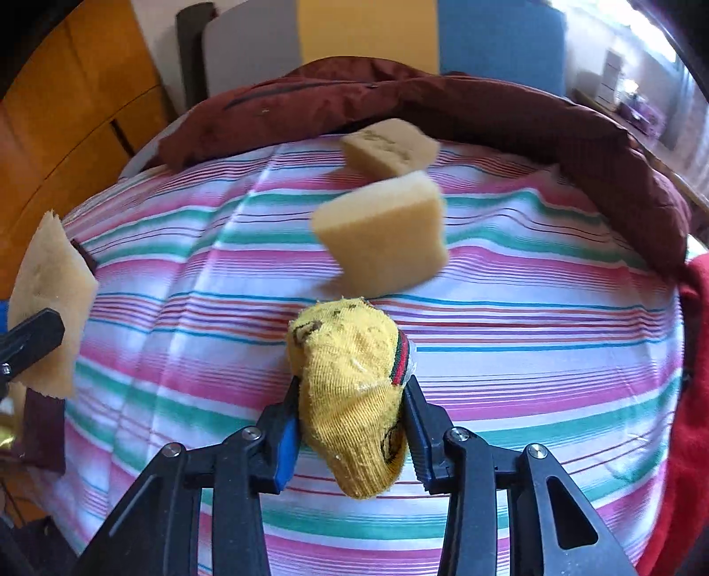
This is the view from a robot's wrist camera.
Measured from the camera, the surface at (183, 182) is two hundred sixty-four millimetres away.
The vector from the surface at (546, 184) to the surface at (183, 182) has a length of four hundred four millimetres.
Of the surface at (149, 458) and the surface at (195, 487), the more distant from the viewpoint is the surface at (149, 458).
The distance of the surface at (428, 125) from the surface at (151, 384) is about three hundred forty-six millimetres.
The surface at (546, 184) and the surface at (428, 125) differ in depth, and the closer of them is the surface at (546, 184).
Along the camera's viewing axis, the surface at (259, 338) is one hundred fifty-three millimetres out.
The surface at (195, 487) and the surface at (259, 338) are one hundred millimetres apart.
